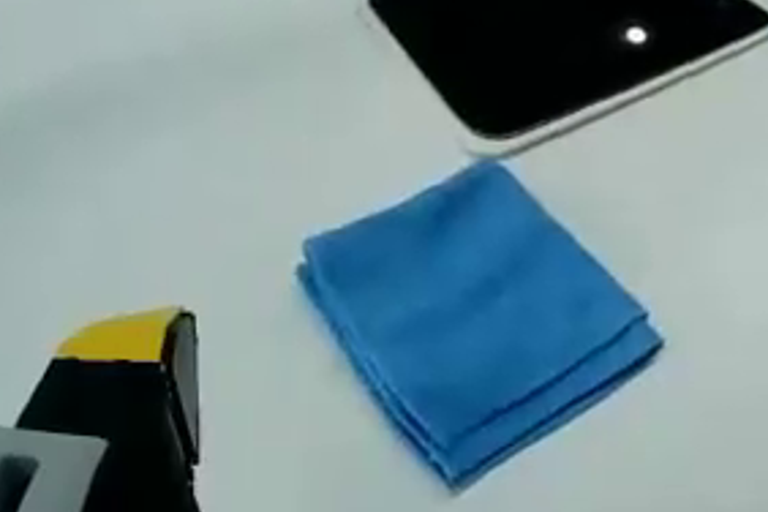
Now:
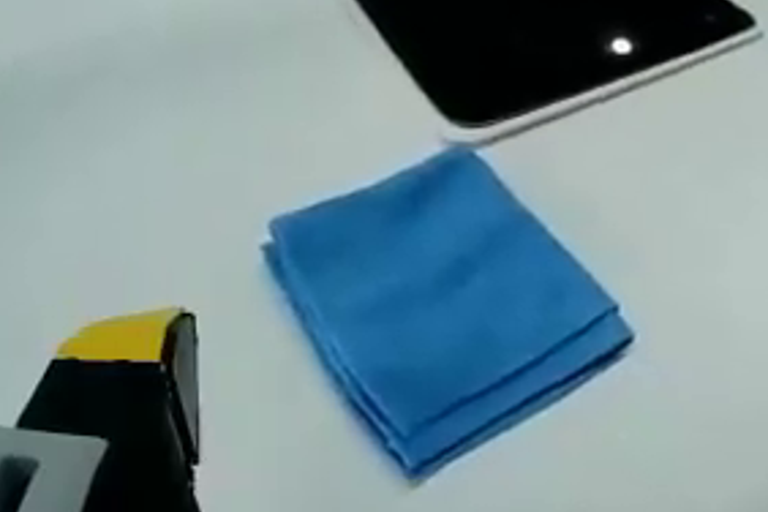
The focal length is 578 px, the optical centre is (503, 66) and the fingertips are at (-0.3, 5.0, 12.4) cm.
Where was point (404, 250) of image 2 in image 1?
[435, 267]
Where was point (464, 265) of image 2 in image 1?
[494, 279]
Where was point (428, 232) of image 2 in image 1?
[459, 248]
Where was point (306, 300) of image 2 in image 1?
[343, 320]
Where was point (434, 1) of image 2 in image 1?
[454, 10]
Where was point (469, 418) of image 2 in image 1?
[506, 428]
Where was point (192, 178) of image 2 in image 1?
[218, 200]
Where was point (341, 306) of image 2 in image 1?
[378, 325]
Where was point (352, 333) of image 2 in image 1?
[390, 351]
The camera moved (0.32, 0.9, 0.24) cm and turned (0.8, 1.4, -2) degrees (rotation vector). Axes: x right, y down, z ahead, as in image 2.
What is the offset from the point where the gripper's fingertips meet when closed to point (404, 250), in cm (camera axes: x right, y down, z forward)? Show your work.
In image 1: (435, 267)
Lens distortion: small
Without the rotation = (435, 267) rotated by (-0.8, -1.4, 2) degrees = (413, 274)
Disparity in y = 274 − 250 = 24 px
Pixels from centre = 274 − 66 = 208 px
Depth = (focal length × move down − pixels from centre × move ahead) ÷ disparity = (578 × 0.9 − 208 × 0.24) ÷ 24 = (520.2 − 49.92) ÷ 24 = 470.28 ÷ 24 = 19.6 cm
Right of the camera ≈ -3.5 cm
Down from the camera ≈ 6.5 cm
Offset = (right, down, depth) − fingertips = (-3.5, 6.5, 19.6) − (-0.3, 5.0, 12.4) = (-3.2, 1.5, 7.2) cm
Is that point where the fingertips would close? no
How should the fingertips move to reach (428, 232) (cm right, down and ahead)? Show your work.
In image 1: (459, 248)
Lens distortion: small
Without the rotation = (459, 248) rotated by (-0.8, -1.4, 2) degrees = (438, 255)
Disparity in y = 255 − 232 = 23 px
Pixels from centre = 255 − 66 = 189 px
Depth = (focal length × move down − pixels from centre × move ahead) ÷ disparity = (578 × 0.9 − 189 × 0.24) ÷ 23 = (520.2 − 45.36) ÷ 23 = 474.84 ÷ 23 = 20.6 cm
Right of the camera ≈ -2.8 cm
Down from the camera ≈ 6.2 cm
Offset = (right, down, depth) − fingertips = (-2.8, 6.2, 20.6) − (-0.3, 5.0, 12.4) = (-2.5, 1.2, 8.2) cm
Is that point where the fingertips would close? no
